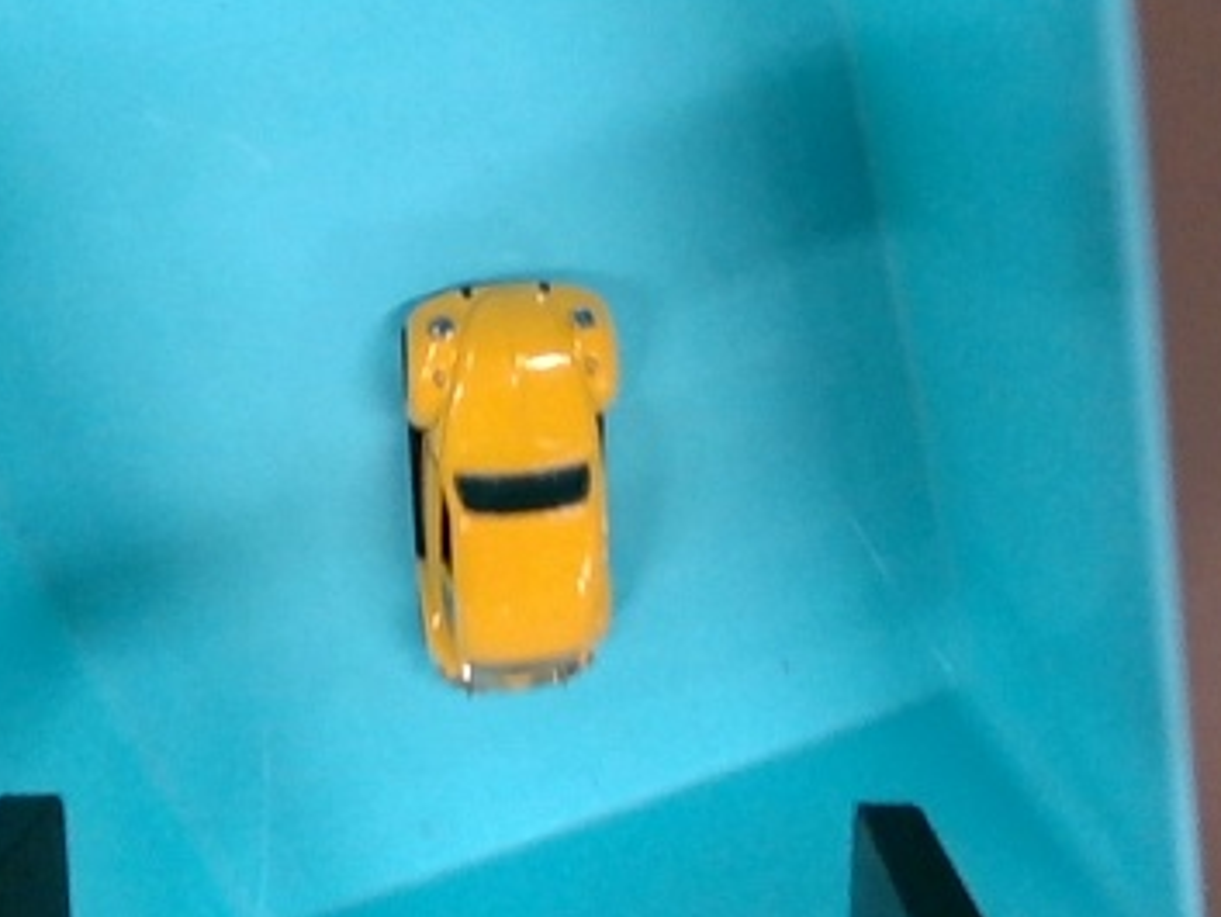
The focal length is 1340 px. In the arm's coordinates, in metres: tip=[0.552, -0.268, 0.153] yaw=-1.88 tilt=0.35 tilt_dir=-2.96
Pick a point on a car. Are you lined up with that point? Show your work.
Car: pixel (510, 361)
Going straight down, the gripper lands at: (383, 307)
Offset right in the picture ≈ 0.025 m
Offset up in the picture ≈ -0.003 m
Picture right, in the arm's axes = (cos(yaw), sin(yaw)) = (cos(-1.88), sin(-1.88)) = (-0.304, -0.953)
Picture up, in the arm's axes = (-sin(yaw), cos(yaw)) = (0.953, -0.304)
Move = offset right × picture right + offset up × picture up = 0.025 × (-0.304, -0.953) + (-0.003) × (0.953, -0.304) = (-0.010, -0.023) m
Target = tip + move = (0.552, -0.268) + (-0.010, -0.023) = (0.542, -0.291) m
Length of the move = √((-0.010)² + (-0.023)²) = 0.025 m
Lined up (within 0.02 m)? 0.025 ≥ 0.02, so no
